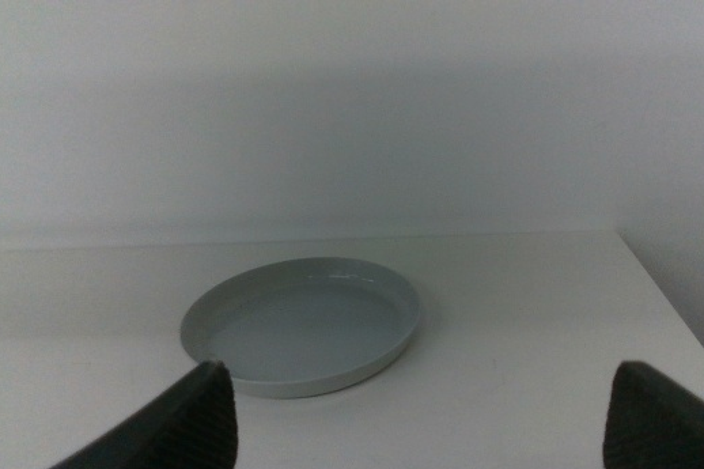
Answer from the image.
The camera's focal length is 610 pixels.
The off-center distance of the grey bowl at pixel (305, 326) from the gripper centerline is eight centimetres to the left.
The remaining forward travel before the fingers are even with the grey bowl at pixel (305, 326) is thirty-four centimetres.
